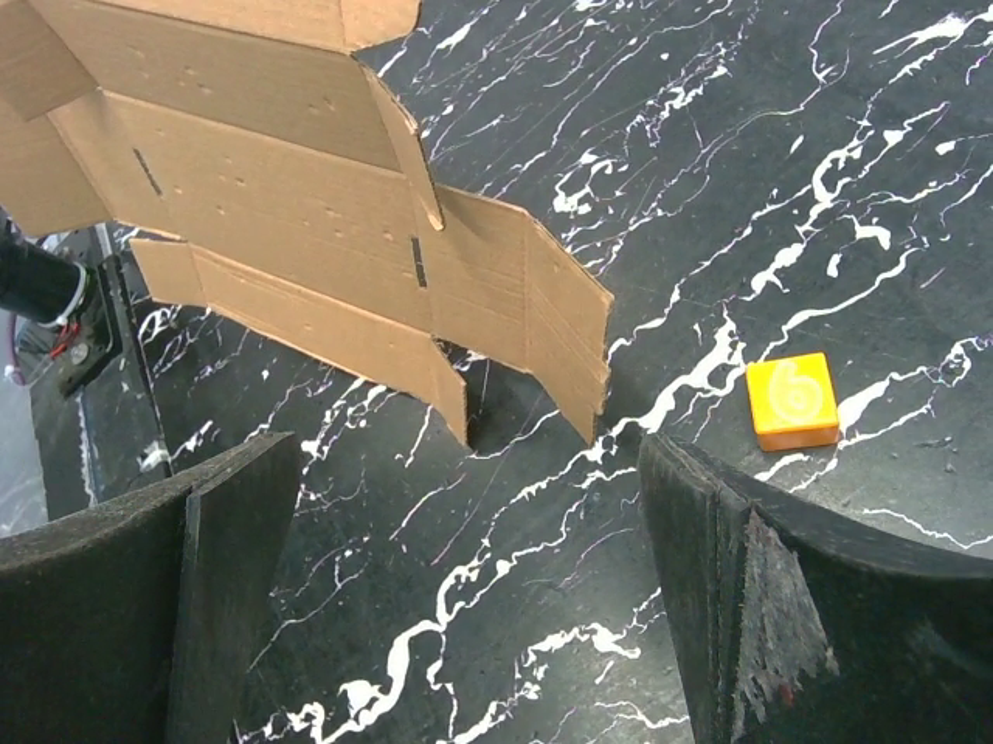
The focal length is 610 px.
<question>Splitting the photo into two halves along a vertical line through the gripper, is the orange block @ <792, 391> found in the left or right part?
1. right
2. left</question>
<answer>1.</answer>
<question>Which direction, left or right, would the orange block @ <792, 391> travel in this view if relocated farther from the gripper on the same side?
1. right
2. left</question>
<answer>1.</answer>
